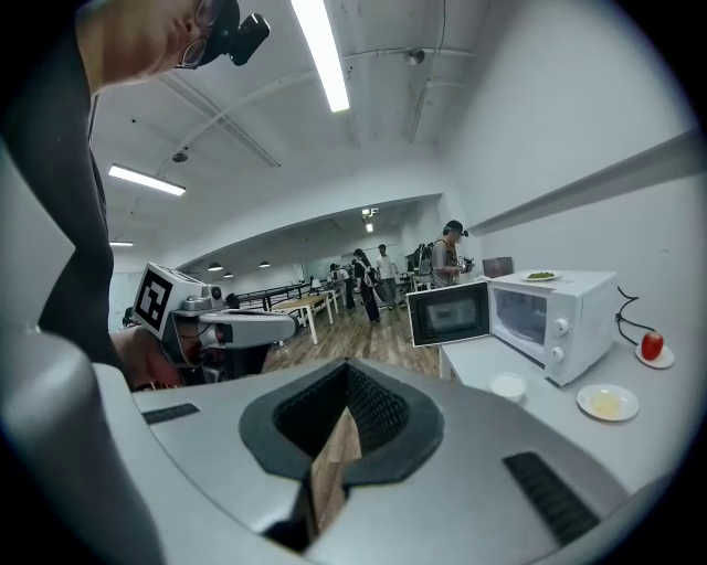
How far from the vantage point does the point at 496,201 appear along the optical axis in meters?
1.39

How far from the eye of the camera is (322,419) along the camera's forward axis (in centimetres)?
7.6

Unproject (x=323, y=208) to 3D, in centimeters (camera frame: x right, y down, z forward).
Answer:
(-47.1, -117.6, 257.4)

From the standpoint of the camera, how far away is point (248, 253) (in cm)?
415.3

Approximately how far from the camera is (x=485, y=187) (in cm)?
149.3

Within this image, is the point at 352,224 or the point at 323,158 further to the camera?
the point at 352,224

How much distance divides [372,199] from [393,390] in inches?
108.08

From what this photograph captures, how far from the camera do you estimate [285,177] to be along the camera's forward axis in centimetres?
259.2

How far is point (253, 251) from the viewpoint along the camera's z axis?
4137 millimetres

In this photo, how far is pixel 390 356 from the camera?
206.6cm

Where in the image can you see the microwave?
(551,321)

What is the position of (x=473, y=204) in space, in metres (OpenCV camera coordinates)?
(1.638, -1.021, 1.853)

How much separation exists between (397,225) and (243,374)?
4603 mm

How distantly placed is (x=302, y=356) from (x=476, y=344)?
2.45m

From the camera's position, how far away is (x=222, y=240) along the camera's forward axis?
2895 mm

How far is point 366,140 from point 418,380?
10.735ft

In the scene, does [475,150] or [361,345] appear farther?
[361,345]

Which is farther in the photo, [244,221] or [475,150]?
[244,221]
